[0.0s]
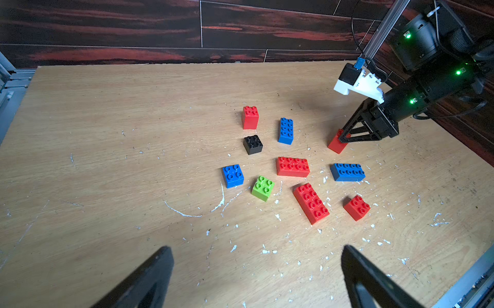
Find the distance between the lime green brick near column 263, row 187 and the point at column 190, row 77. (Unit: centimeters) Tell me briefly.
Straight line: 37.2 centimetres.
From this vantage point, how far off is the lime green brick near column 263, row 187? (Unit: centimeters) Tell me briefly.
About 30.8 centimetres from the camera.
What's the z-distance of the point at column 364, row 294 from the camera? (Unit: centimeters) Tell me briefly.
About 7.3 centimetres.
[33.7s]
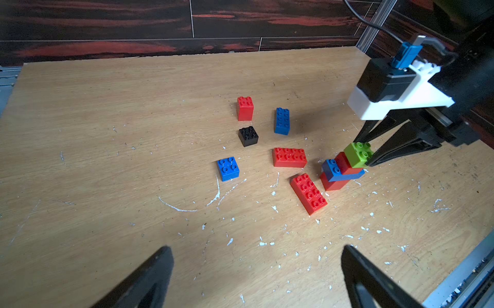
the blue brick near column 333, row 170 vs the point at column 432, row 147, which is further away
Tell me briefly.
The blue brick near column 333, row 170, it's more distant.
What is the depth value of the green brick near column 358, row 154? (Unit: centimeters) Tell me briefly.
Roughly 25.2 centimetres from the viewpoint.
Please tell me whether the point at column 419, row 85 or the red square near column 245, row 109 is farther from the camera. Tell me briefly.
The red square near column 245, row 109 is farther.
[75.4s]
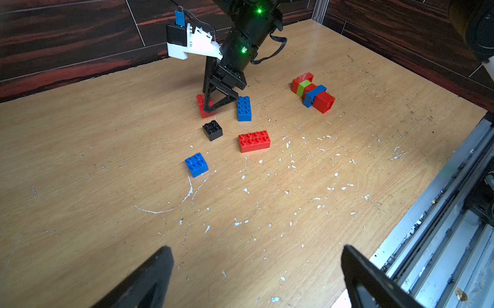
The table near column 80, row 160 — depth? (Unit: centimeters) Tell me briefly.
33.5 centimetres.
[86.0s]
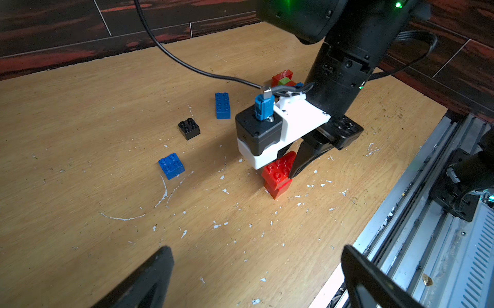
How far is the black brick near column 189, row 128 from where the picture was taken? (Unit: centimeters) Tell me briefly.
It's about 35.1 centimetres away.
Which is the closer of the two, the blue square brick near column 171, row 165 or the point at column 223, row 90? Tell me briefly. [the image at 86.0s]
the blue square brick near column 171, row 165
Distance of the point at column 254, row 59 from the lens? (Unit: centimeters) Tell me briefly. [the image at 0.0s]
That's 61.7 centimetres.
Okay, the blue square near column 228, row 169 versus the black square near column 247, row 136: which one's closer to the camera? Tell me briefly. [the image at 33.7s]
It looks like the blue square is nearer.
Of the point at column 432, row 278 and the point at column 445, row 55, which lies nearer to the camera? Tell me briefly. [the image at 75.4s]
The point at column 432, row 278.
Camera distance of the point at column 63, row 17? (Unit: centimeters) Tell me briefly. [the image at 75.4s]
Depth: 38.8 centimetres.
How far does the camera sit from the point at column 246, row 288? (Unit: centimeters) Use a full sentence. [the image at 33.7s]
The camera is 23.1 centimetres from the point at column 246, row 288.
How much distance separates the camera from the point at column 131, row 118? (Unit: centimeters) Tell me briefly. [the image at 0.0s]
Its depth is about 36.9 centimetres.
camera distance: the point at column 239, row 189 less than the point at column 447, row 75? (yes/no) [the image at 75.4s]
yes
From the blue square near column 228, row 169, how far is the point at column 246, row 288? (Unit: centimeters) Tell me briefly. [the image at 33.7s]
About 16.4 centimetres, straight-line.
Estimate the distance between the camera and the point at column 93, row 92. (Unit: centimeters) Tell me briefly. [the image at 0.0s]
The depth is 39.3 centimetres.
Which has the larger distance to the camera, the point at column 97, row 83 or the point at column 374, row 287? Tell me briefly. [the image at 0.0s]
The point at column 97, row 83 is further away.
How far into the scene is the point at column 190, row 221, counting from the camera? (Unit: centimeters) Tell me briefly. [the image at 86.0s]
I'd estimate 27.4 centimetres.
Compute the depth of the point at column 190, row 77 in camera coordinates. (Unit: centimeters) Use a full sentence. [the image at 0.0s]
The camera is 48.9 centimetres from the point at column 190, row 77.
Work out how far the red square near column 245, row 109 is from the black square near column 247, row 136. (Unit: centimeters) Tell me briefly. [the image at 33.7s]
Close to 6.3 centimetres.
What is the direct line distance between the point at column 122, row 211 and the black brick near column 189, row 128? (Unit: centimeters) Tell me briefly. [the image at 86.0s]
I get 17.4 centimetres.
